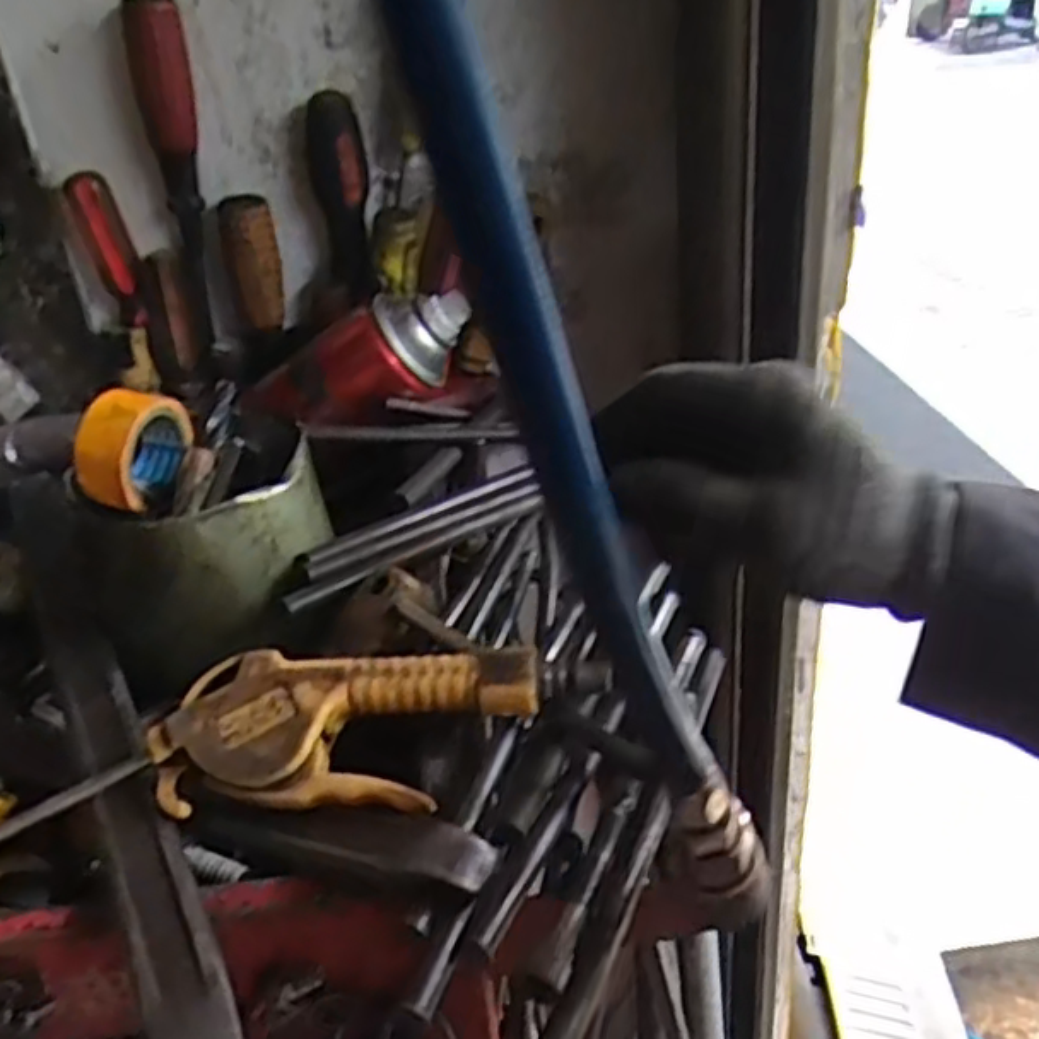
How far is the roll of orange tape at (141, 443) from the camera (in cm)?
42.8
